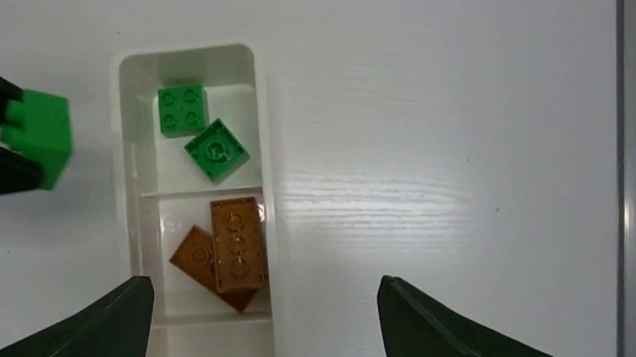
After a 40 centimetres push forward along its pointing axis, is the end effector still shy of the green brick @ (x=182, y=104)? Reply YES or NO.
NO
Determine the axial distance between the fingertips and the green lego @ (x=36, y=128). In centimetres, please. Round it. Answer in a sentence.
The fingertips would draw even with the green lego @ (x=36, y=128) after a forward move of 8 centimetres.
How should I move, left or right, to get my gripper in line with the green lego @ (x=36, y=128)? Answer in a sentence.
Relative to my fingers, the green lego @ (x=36, y=128) is on my left.
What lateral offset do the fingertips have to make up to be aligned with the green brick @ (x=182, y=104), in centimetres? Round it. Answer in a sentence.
The lateral shift required before the jaws line up with the green brick @ (x=182, y=104) is 6 centimetres to the left.
